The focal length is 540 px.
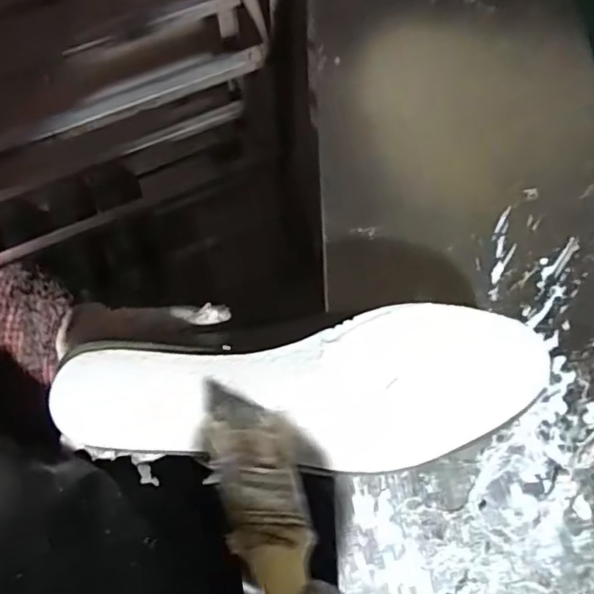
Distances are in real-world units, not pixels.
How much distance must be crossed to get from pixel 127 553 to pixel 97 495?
0.038 metres

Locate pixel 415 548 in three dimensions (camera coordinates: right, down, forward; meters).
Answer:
(0.069, 0.147, 0.318)

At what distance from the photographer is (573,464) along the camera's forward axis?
0.334m

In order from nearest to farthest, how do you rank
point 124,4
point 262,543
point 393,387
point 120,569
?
point 262,543, point 393,387, point 120,569, point 124,4

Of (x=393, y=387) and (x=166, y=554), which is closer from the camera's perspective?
(x=393, y=387)

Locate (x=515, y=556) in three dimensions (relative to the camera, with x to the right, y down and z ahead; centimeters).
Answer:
(12.8, 15.2, 31.8)

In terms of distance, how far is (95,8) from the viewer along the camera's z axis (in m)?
0.727

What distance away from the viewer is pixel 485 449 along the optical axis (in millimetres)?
335

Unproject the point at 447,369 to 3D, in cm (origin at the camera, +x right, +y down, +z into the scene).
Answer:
(7.7, 3.7, 27.8)

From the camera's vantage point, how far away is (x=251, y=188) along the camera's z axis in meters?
1.181

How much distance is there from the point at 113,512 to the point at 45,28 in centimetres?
65.6

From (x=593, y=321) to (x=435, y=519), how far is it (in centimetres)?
16.9

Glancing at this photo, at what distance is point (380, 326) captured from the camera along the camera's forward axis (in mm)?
278

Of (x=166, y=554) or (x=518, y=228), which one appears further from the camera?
(x=518, y=228)

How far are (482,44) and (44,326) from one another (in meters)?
0.400

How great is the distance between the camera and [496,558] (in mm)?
317

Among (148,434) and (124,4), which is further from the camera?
(124,4)

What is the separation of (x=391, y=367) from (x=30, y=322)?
0.224 meters

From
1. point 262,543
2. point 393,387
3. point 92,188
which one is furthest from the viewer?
point 92,188

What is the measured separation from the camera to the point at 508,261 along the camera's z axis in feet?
1.231

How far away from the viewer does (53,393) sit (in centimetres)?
30.1

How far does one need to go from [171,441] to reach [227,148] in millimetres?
922

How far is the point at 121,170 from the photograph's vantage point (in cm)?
109.4
